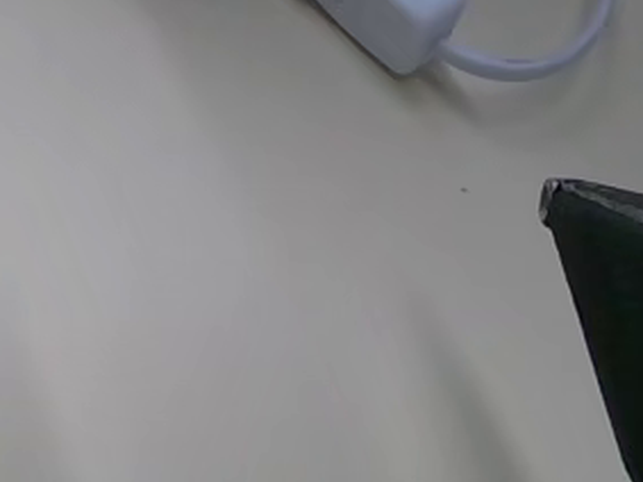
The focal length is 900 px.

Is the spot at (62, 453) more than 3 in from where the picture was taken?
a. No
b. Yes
b
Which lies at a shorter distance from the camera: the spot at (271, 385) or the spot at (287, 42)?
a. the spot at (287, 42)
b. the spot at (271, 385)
b
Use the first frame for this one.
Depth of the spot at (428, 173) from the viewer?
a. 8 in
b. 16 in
a
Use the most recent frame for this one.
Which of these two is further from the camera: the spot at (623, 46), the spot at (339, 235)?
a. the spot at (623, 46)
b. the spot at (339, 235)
a
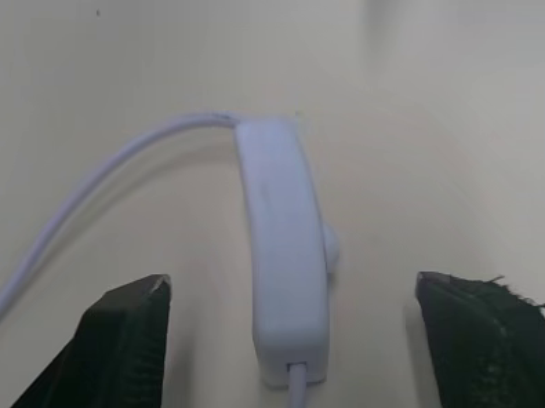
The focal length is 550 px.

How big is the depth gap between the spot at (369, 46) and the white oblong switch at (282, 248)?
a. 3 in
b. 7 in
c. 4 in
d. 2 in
a
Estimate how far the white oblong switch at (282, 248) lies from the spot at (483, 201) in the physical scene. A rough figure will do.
2 in.
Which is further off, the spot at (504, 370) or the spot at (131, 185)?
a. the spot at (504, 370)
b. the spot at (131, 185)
b
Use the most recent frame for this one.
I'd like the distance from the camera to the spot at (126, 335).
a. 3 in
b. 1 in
a
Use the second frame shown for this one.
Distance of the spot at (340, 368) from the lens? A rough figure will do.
5 in.
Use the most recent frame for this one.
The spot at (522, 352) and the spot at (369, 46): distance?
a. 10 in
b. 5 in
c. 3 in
b
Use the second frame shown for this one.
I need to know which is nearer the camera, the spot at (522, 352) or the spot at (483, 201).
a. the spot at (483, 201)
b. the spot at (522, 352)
b
